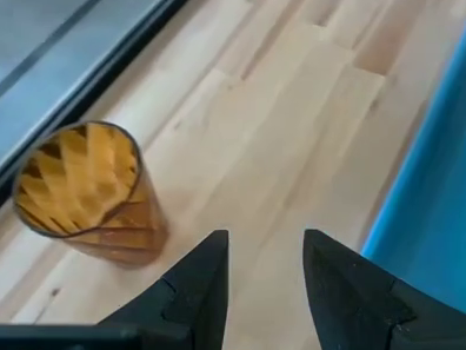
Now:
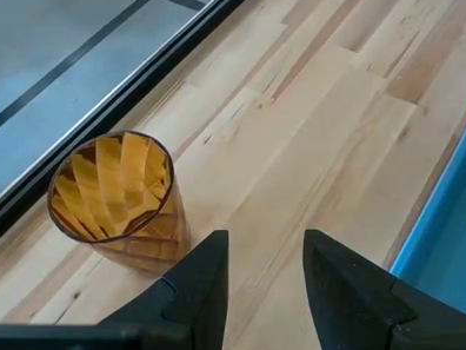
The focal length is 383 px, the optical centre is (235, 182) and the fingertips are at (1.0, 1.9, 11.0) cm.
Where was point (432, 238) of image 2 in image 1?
[406, 206]
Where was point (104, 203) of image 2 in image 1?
[74, 197]
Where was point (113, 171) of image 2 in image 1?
[79, 164]
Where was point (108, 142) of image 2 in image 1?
[70, 135]
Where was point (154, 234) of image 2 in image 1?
[128, 223]
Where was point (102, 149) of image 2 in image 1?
[67, 142]
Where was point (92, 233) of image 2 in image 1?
[64, 228]
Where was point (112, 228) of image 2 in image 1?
[86, 221]
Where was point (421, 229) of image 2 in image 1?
[396, 198]
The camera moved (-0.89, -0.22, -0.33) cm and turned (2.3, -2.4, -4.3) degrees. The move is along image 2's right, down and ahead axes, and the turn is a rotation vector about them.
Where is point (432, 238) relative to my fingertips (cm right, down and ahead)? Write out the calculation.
Same point in image 1: (406, 206)
Lens distortion: small
Without the rotation = (406, 206) rotated by (-2.3, 2.4, 4.3) degrees = (423, 236)
Shift in x = 423 - 432 = -9 px, too small to triangulate
Depth by eye ≈ 32.1 cm
Right of the camera ≈ 16.7 cm
Down from the camera ≈ 4.7 cm
Offset = (right, down, depth) - fingertips = (16.7, 4.7, 32.1) - (1.0, 1.9, 11.0) = (15.7, 2.8, 21.1) cm
Is that point where the fingertips would close? no
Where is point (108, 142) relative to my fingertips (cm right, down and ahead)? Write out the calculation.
Same point in image 1: (70, 135)
Lens distortion: small, but the parallax is too slight for a reliable depth
Depth by eye ≈ 29.1 cm
Right of the camera = (x - centre x) × depth / focal length = (108 - 235) × 29.1 / 383 = -9.6 cm
Down from the camera = (y - centre y) × depth / focal length = (142 - 182) × 29.1 / 383 = -3.0 cm
Offset = (right, down, depth) - fingertips = (-9.6, -3.0, 29.1) - (1.0, 1.9, 11.0) = (-10.6, -4.9, 18.1) cm
Is that point where the fingertips would close? no
